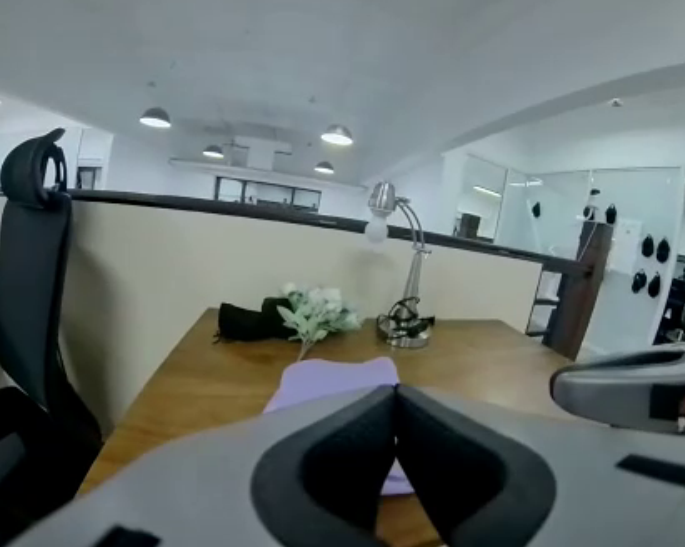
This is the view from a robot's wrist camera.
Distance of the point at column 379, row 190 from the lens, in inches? About 19.1in from the camera.
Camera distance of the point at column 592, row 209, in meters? Approximately 2.238m.
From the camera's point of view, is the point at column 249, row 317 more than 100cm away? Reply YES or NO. NO.
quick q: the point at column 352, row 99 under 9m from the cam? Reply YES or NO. YES.
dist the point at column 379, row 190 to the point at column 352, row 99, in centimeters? The distance is about 406.7cm.
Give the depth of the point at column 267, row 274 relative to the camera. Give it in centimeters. The point at column 267, row 274 sits about 68.9cm away.
